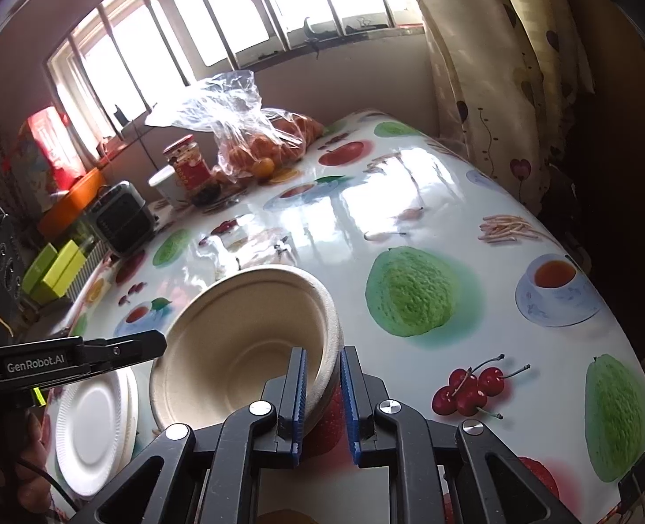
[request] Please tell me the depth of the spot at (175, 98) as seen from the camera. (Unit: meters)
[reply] 0.430
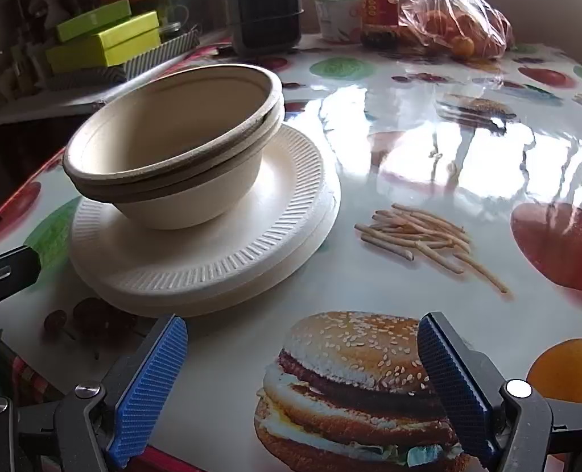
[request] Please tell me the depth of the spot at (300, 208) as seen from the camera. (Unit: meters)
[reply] 0.185
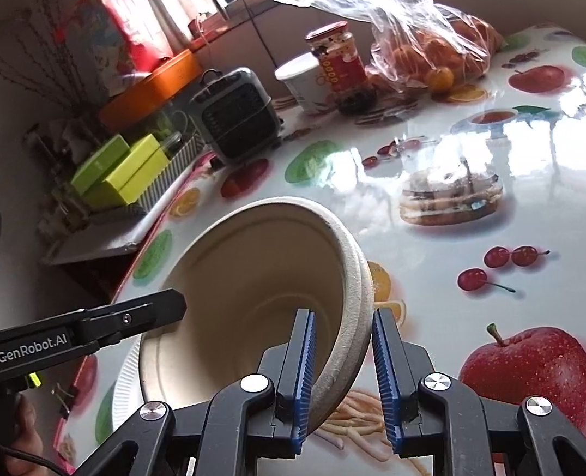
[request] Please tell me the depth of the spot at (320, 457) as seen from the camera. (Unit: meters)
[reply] 0.173
